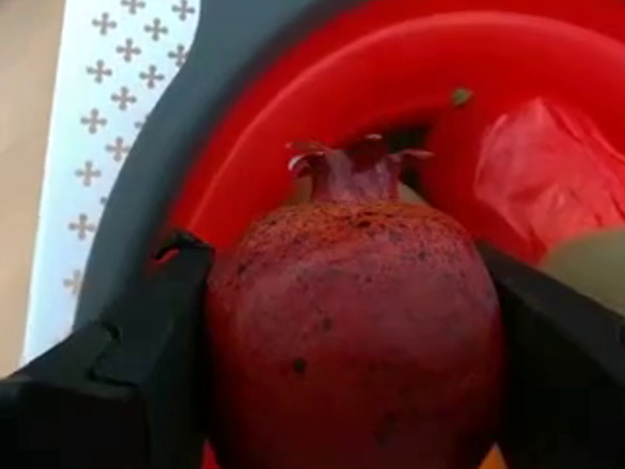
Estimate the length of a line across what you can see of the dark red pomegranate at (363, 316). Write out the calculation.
Physical size ≈ 3.8 cm
Opposite edges: (207, 316), (499, 316)
Size in pixels = 499 - 207 = 292 px
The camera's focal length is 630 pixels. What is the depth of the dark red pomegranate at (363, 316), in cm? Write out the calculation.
Depth = focal length * physical size / size in pixels = 630 * 3.8 / 292 = 8.2 cm
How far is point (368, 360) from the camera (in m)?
0.08
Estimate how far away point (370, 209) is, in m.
0.09
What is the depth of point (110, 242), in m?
0.10
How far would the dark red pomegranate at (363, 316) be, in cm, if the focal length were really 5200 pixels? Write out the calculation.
Depth = focal length * physical size / size in pixels = 5200 * 3.8 / 292 = 67.7 cm
